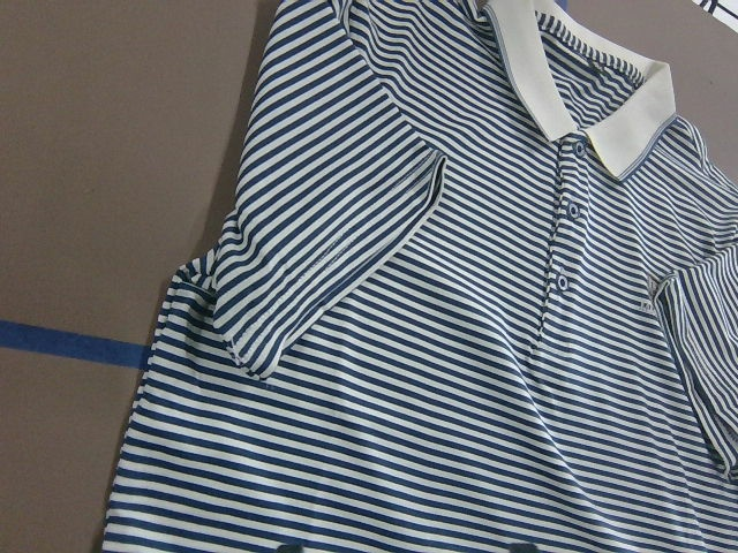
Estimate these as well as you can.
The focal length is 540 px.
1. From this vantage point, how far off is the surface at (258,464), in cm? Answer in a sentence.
From where the picture was taken, the surface at (258,464) is about 24.0cm away.
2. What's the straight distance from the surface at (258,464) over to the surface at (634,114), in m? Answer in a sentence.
The distance of the surface at (258,464) from the surface at (634,114) is about 0.363m.
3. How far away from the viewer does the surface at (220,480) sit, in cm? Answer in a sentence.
From where the picture was taken, the surface at (220,480) is about 23.1cm away.
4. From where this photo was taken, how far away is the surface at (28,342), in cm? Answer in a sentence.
The estimated depth of the surface at (28,342) from the camera is 21.1cm.
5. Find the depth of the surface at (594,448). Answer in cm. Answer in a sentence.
Relative to the camera, the surface at (594,448) sits at a depth of 33.5cm.
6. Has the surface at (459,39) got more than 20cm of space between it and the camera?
Yes.
